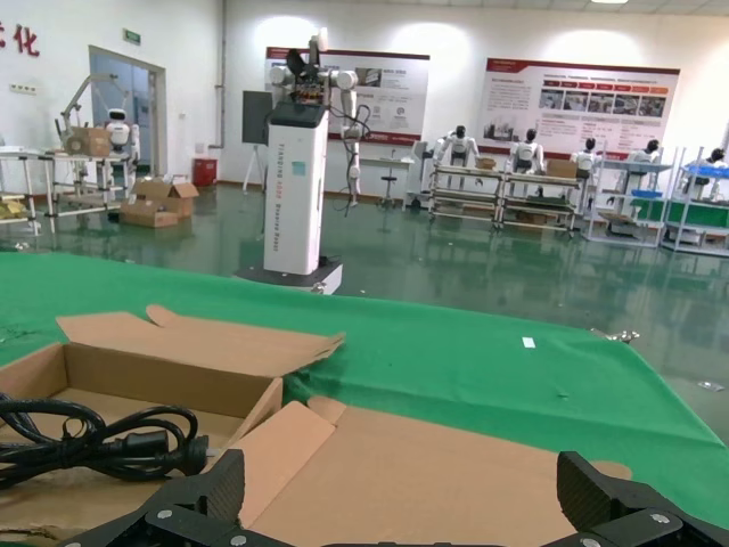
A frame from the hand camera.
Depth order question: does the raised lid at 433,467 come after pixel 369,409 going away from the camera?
No
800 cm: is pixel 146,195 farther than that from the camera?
No
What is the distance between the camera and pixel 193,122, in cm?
654.7 cm, roughly.
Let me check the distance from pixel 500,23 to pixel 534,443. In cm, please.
~677.3 cm
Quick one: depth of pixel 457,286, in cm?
Depth: 361.5 cm.
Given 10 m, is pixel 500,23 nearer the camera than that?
Yes
